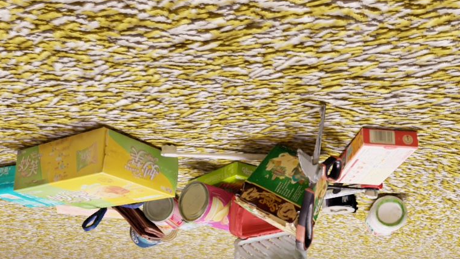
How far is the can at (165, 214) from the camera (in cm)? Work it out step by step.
Edge pixels: (144, 214), (180, 214)
Physical size parallel to the image plane: about 7.3 cm
Size in pixels = 180 - 144 = 36 px
Focal length: about 560 px
Depth = focal length * physical size / size in pixels = 560 * 7.3 / 36 = 113.6 cm
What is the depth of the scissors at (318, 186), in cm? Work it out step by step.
Edge pixels: (325, 104), (300, 250)
Physical size parallel to the image plane: about 19.5 cm
Size in pixels = sqrt((325 - 300)^2 + (250 - 104)^2) = 148 px
Depth = focal length * physical size / size in pixels = 560 * 19.5 / 148 = 73.8 cm
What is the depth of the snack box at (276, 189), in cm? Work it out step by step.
Edge pixels: (295, 151), (258, 217)
Physical size parallel to the image plane: about 11.3 cm
Size in pixels = sqrt((295 - 258)^2 + (217 - 151)^2) = 76 px
Depth = focal length * physical size / size in pixels = 560 * 11.3 / 76 = 83.3 cm
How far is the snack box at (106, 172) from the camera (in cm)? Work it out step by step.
Edge pixels: (15, 167), (178, 167)
Physical size parallel to the image plane: about 25.4 cm
Size in pixels = 178 - 15 = 163 px
Depth = focal length * physical size / size in pixels = 560 * 25.4 / 163 = 87.3 cm
